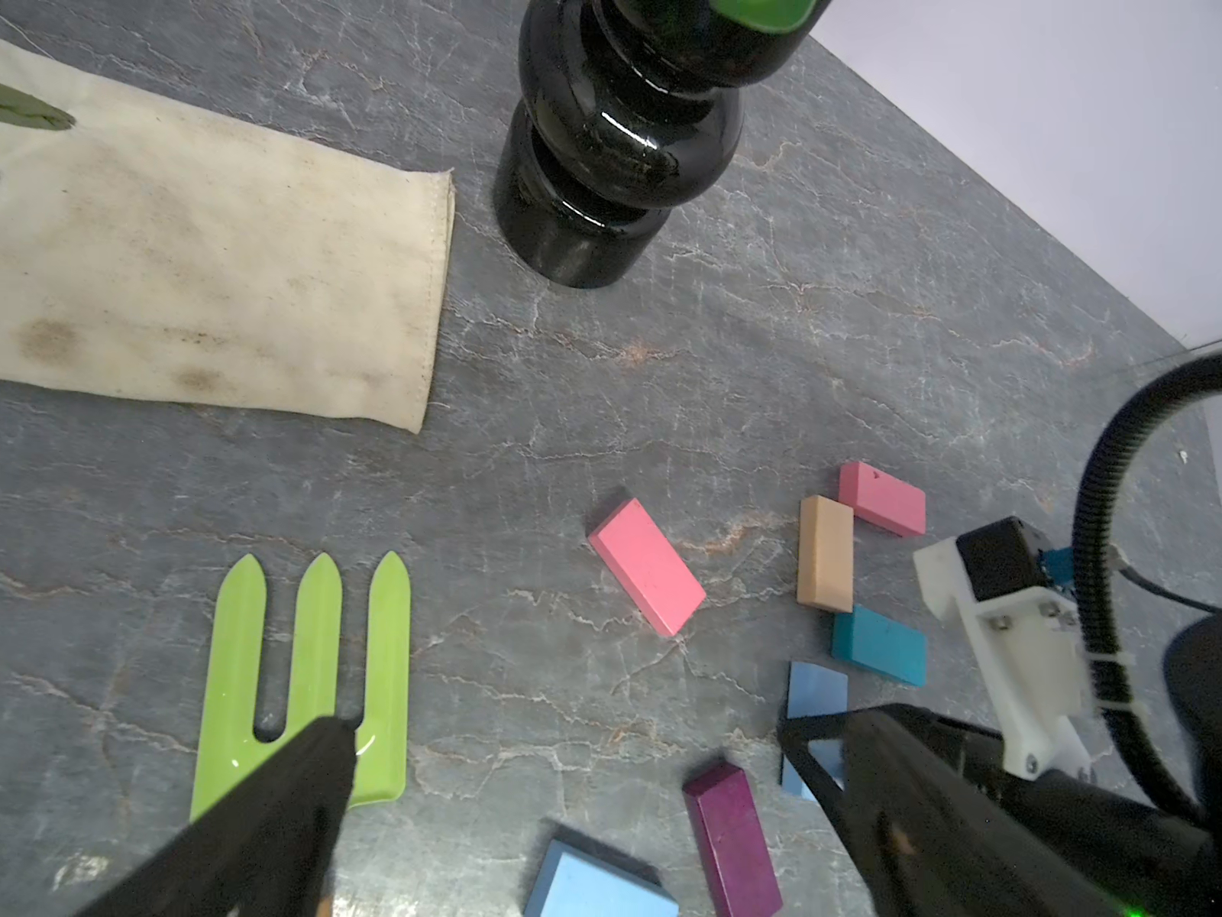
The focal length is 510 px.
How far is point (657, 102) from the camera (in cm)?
20.1
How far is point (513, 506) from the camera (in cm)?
24.9
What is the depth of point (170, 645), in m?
0.188
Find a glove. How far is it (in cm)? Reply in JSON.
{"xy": [166, 262], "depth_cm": 20.8}
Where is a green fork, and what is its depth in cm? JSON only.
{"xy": [308, 675], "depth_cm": 19.9}
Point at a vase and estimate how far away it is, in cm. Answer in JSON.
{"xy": [610, 159], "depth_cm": 21.0}
